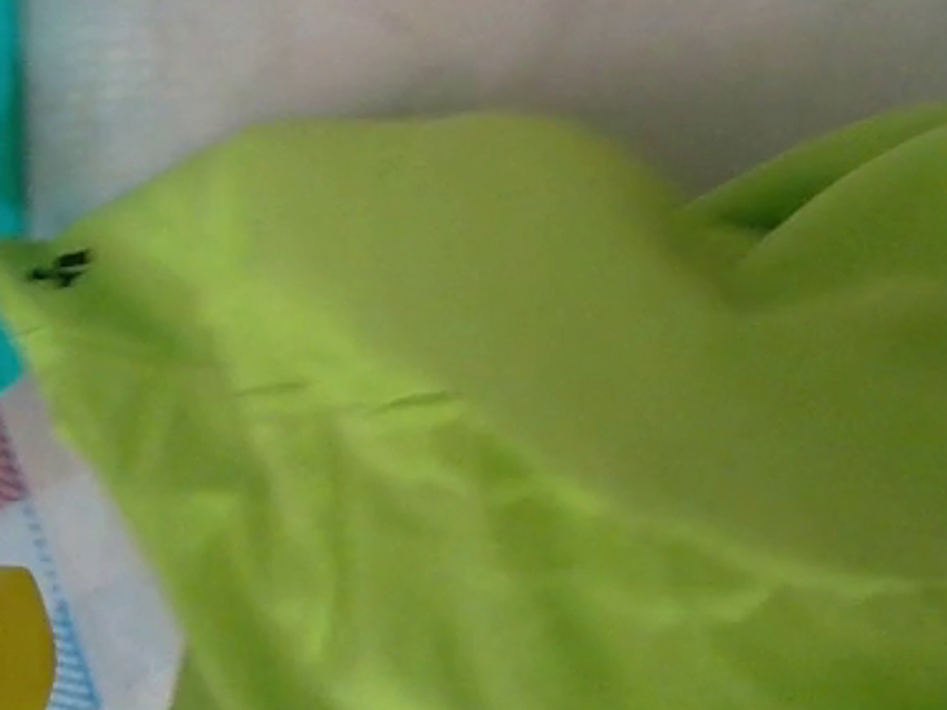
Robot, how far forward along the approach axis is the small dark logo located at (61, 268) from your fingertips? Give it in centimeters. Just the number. 26.8
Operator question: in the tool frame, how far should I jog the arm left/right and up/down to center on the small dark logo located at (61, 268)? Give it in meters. 0.181 to the left, 0.104 down
